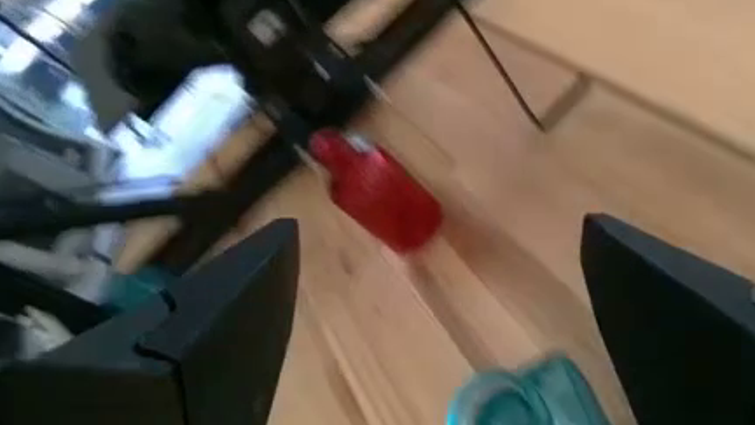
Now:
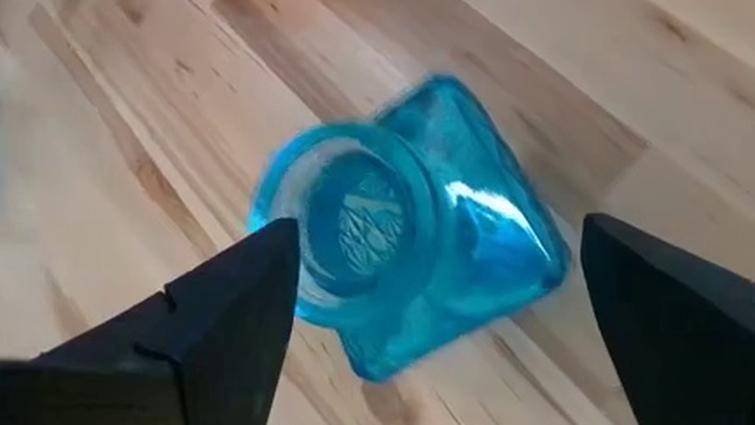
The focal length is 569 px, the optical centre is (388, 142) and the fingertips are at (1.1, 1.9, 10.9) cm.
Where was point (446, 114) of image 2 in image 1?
[562, 380]
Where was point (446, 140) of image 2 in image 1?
[561, 395]
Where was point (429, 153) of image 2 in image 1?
[550, 399]
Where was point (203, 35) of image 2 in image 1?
[395, 291]
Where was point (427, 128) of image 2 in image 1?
[550, 384]
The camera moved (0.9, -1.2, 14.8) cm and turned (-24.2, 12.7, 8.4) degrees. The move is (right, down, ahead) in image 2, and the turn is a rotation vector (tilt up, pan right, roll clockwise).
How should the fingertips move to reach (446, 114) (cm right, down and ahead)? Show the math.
Match in image 1: (562, 380)
Lens distortion: small, but the point shifts too little to triangulate reliably
Estimated depth ≈ 15.4 cm
Right of the camera = (x - centre x) · depth / focal length = (446 - 388) · 15.4 / 569 = 1.6 cm
Down from the camera = (y - centre y) · depth / focal length = (114 - 142) · 15.4 / 569 = -0.8 cm
Offset = (right, down, depth) - fingertips = (1.6, -0.8, 15.4) - (1.1, 1.9, 10.9) = (0.5, -2.7, 4.5) cm
Between the fingers? no
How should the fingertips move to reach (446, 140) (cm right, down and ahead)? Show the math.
Match in image 1: (561, 395)
Lens distortion: small, but the point shifts too little to triangulate reliably
Estimated depth ≈ 15.2 cm
Right of the camera = (x - centre x) · depth / focal length = (446 - 388) · 15.2 / 569 = 1.5 cm
Down from the camera = (y - centre y) · depth / focal length = (140 - 142) · 15.2 / 569 = -0.1 cm
Offset = (right, down, depth) - fingertips = (1.5, -0.1, 15.2) - (1.1, 1.9, 10.9) = (0.4, -2.0, 4.3) cm
Between the fingers? no
